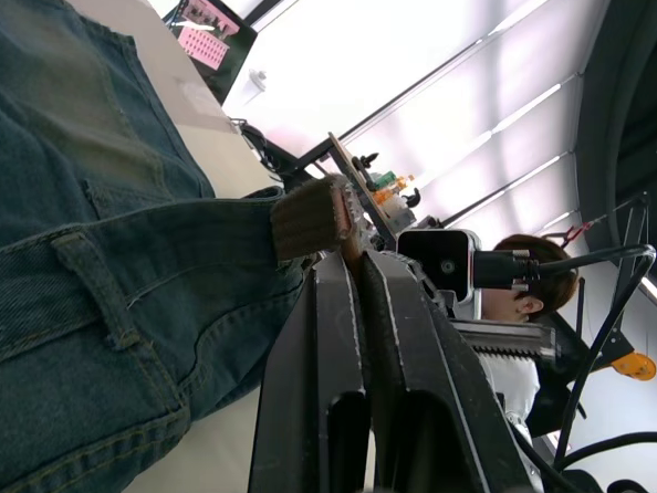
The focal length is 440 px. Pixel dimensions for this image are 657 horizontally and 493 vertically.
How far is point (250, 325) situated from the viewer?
0.922ft

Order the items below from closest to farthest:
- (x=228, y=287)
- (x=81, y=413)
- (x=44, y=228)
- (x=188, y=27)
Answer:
(x=81, y=413) → (x=44, y=228) → (x=228, y=287) → (x=188, y=27)

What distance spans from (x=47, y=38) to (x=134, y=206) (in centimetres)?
15.6

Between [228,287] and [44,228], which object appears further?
[228,287]

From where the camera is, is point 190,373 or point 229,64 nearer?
point 190,373

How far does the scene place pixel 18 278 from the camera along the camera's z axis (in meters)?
0.168

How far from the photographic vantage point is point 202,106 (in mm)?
594

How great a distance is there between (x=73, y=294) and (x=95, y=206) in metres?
0.096

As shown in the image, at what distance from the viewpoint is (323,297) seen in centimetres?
7.3

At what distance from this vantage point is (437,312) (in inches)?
2.88

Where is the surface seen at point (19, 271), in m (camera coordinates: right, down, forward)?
(-0.123, 0.010, 0.169)

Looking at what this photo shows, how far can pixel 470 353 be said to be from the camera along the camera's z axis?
6.7 centimetres

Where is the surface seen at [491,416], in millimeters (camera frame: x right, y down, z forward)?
(22, 23, 60)

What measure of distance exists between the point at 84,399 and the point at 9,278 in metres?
0.056

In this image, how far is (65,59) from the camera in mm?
328

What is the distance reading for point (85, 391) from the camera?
17.0cm

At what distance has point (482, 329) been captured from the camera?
19.7 centimetres

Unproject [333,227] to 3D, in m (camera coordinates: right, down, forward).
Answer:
(0.001, -0.004, 0.097)

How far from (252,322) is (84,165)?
5.81 inches

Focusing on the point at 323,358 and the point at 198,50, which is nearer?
the point at 323,358

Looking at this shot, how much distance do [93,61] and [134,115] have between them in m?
0.054

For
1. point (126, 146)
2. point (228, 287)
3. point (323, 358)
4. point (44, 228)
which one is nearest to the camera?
point (323, 358)
